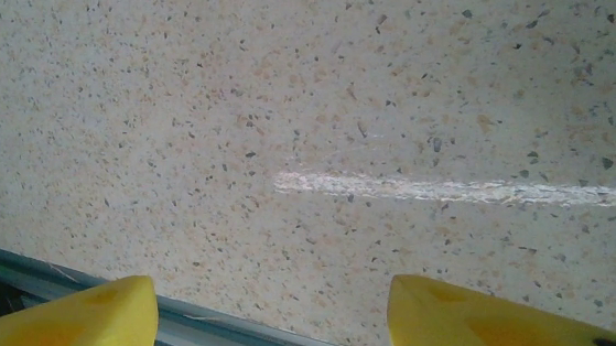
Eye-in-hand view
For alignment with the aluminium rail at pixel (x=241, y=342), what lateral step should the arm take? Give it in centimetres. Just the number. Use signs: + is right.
-1.6
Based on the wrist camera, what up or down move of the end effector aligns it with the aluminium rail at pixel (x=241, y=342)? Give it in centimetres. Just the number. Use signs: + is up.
-14.9
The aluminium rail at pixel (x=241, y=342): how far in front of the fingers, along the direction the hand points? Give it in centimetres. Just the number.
10.5
